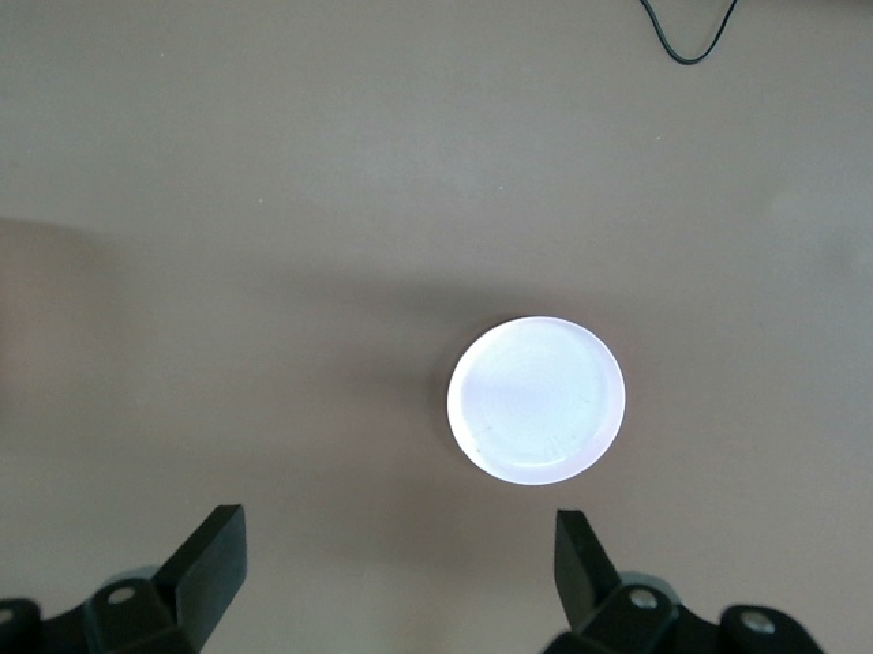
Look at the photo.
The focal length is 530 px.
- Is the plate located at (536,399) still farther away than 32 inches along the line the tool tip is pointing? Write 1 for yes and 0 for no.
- 0
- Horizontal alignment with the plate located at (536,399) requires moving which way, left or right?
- Right, as far as I can tell.
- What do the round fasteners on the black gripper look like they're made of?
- They look like they're made of metal.
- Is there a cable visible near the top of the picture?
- Yes, a thin dark one.
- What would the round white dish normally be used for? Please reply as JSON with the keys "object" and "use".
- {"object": "round white dish", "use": "holding or serving food"}
